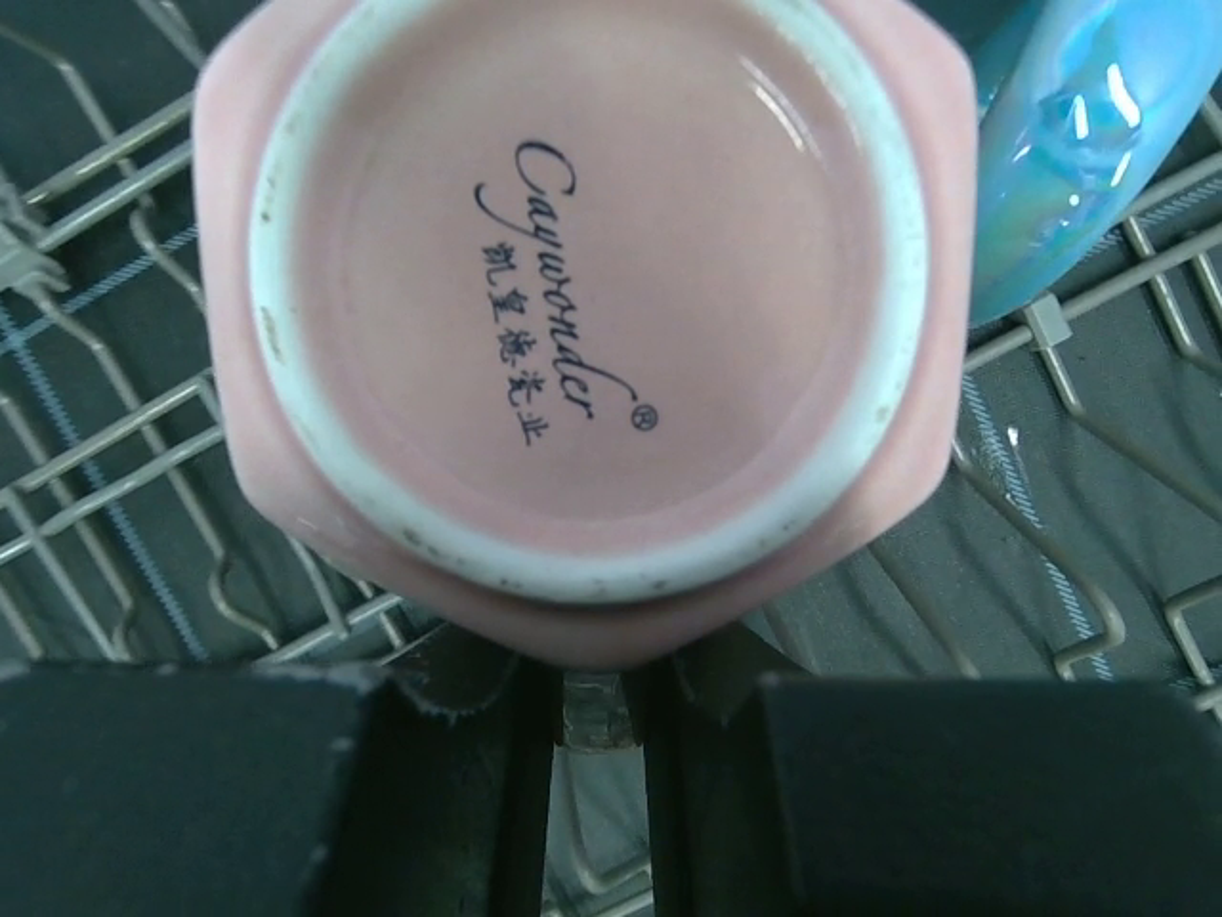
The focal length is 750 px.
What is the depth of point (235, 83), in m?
0.071
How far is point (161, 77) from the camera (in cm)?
17.5
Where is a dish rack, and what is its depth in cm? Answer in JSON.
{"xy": [138, 558], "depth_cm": 19.0}
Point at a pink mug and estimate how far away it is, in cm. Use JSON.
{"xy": [587, 285], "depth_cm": 7.5}
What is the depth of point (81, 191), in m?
0.176
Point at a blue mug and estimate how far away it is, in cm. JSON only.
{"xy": [1093, 85], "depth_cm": 7.5}
